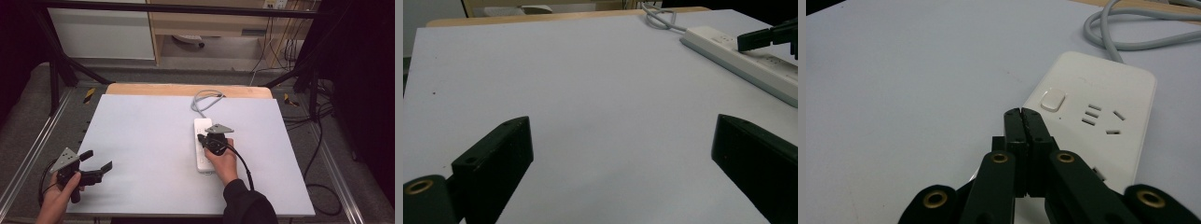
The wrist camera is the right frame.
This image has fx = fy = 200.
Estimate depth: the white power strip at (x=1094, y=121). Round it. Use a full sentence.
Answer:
The white power strip at (x=1094, y=121) sits 0.12 metres from the camera.
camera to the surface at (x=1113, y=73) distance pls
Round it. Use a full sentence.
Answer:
From the viewpoint of this photo, the surface at (x=1113, y=73) is 0.15 metres away.
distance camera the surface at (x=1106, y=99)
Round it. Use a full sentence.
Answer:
From the viewpoint of this photo, the surface at (x=1106, y=99) is 0.13 metres away.
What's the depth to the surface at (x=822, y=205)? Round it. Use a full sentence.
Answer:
From the viewpoint of this photo, the surface at (x=822, y=205) is 0.13 metres away.
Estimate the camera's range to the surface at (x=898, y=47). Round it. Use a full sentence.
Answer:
The surface at (x=898, y=47) appears at a camera distance of 0.25 metres.
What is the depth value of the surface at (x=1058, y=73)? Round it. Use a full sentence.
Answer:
In this image, the depth of the surface at (x=1058, y=73) is roughly 0.15 metres.
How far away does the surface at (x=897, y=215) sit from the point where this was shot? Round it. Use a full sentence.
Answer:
The camera's distance to the surface at (x=897, y=215) comes out to 0.12 metres.
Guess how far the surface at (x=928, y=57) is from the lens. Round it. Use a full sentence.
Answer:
The camera's distance to the surface at (x=928, y=57) comes out to 0.23 metres.
